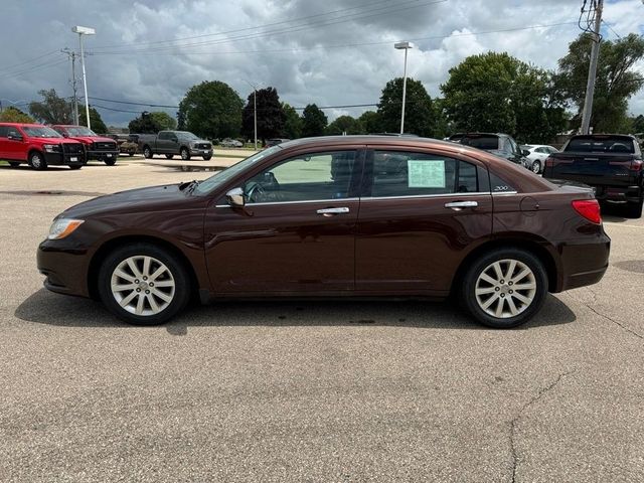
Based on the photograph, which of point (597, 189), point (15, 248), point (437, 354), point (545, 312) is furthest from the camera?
point (597, 189)

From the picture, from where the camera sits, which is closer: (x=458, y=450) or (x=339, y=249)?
(x=458, y=450)

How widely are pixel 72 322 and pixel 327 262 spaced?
7.40ft

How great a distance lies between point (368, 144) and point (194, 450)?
9.05 feet

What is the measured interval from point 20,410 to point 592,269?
4.43 meters

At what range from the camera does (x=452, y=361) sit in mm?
3646

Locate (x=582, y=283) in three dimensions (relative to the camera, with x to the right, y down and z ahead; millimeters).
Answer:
(2275, 365, 4305)

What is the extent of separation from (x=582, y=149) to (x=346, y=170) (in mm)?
8477

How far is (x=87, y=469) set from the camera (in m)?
2.42

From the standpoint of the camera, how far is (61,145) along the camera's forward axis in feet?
66.8

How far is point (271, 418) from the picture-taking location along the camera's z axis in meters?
2.90

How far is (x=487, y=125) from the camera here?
191ft

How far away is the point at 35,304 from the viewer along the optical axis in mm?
4656

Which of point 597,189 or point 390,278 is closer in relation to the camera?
point 390,278

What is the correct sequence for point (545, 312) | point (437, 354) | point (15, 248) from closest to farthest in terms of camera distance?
point (437, 354) < point (545, 312) < point (15, 248)

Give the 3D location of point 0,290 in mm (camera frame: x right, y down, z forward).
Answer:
(-3281, 498, 5023)

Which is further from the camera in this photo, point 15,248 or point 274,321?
point 15,248

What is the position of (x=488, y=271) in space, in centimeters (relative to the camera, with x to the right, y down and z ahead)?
(142, 25, 421)

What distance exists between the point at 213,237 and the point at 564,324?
318 centimetres

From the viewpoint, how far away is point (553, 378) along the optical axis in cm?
342

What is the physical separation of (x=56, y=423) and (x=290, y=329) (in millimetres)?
1877

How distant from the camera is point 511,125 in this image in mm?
57531

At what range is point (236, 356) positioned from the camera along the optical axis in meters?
3.66
